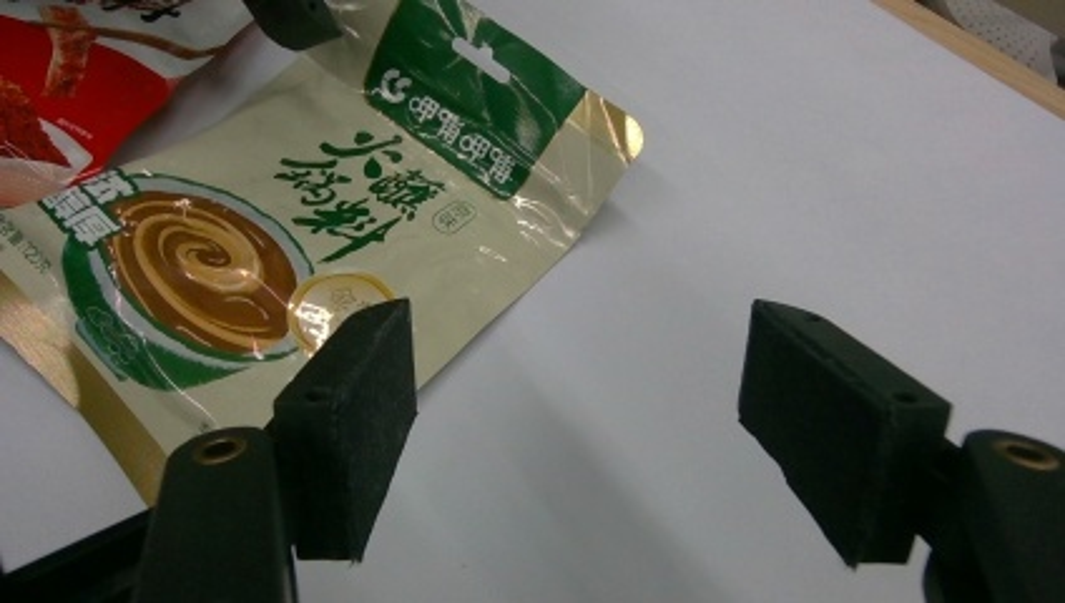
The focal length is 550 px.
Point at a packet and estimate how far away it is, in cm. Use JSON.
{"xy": [408, 174], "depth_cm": 18.7}
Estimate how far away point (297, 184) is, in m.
0.172
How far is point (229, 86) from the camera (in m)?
0.203
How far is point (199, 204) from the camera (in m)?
0.154
